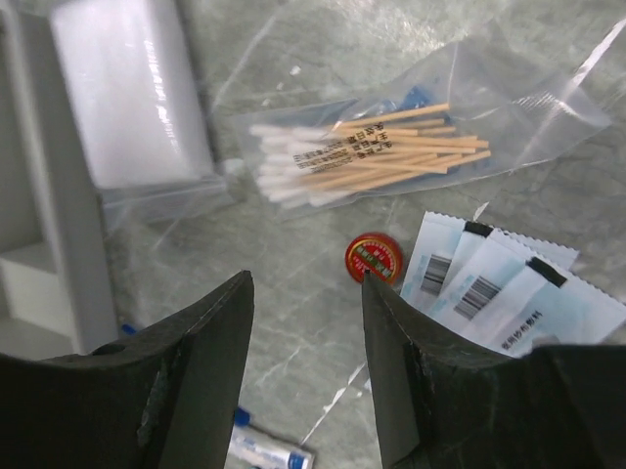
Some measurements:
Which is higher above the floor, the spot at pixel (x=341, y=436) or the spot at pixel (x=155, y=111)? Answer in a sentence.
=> The spot at pixel (x=155, y=111) is higher.
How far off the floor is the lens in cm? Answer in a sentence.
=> The camera is at 16.7 centimetres.
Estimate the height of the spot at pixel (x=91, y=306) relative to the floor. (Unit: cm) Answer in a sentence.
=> Its height is 2.1 centimetres.
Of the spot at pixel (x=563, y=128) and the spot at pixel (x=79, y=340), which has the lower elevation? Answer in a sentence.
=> It's the spot at pixel (x=563, y=128).
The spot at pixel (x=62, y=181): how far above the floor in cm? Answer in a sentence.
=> It's 2.6 centimetres up.
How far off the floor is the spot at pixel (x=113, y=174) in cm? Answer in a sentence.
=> It's 2.3 centimetres up.
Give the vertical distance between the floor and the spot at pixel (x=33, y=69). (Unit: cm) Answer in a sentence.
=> Its height is 3.1 centimetres.
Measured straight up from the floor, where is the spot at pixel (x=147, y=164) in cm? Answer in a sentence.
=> It's 2.3 centimetres up.
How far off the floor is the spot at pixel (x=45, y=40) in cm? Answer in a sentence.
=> It's 2.3 centimetres up.
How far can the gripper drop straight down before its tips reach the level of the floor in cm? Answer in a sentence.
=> I'd estimate 4.2 centimetres.
